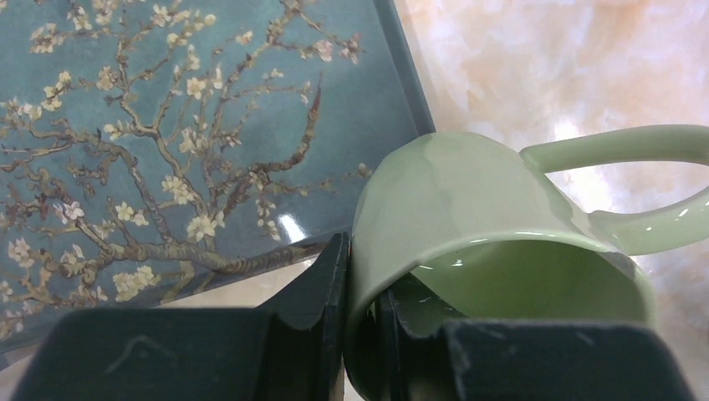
Please report the distance between the lens and pixel <488, 67>. (in centimetres) Answer: 23.8 cm
Tell which is farther away: the mug at <469, 209> or the blossom-patterned tray at <167, 124>. Answer: the blossom-patterned tray
What depth would a depth sensor at the camera report for pixel <124, 185> (centimetres)? Answer: 27.9 cm
